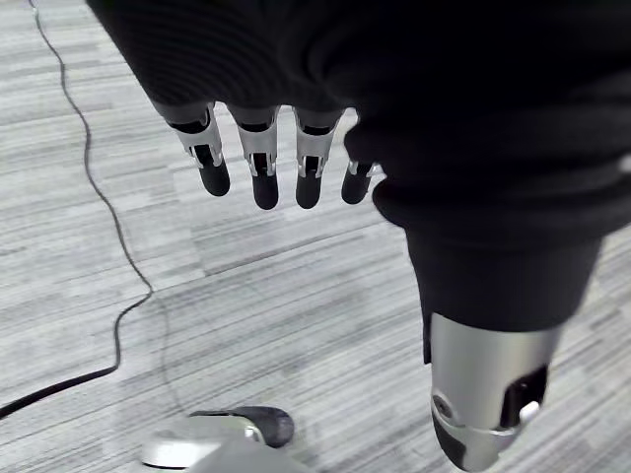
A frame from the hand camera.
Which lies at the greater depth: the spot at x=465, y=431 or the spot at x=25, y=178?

The spot at x=25, y=178 is deeper.

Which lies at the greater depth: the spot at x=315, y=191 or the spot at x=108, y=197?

The spot at x=108, y=197 is deeper.

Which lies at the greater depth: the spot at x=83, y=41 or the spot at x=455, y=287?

The spot at x=83, y=41 is deeper.

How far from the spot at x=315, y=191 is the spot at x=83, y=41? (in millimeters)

Roughly 1067 millimetres in a straight line.

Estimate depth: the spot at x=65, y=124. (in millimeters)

716 millimetres or so.

